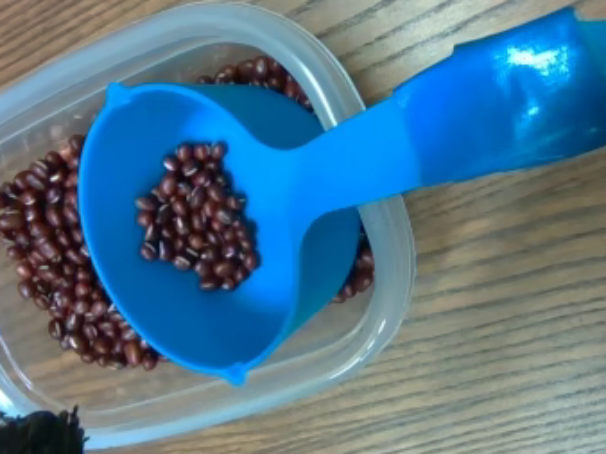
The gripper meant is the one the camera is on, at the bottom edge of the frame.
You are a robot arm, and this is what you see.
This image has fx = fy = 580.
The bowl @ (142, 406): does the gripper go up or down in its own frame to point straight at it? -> The gripper should go down.
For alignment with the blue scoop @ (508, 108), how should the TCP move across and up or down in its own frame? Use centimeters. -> It's 2.6 centimeters right and 4.6 centimeters up.
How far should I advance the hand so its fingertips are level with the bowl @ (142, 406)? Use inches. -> The bowl @ (142, 406): 3.2 inches.
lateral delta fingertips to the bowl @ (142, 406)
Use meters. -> From here, 0.077 meters left.
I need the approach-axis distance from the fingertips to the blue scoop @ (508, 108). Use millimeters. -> It's 38 millimeters.
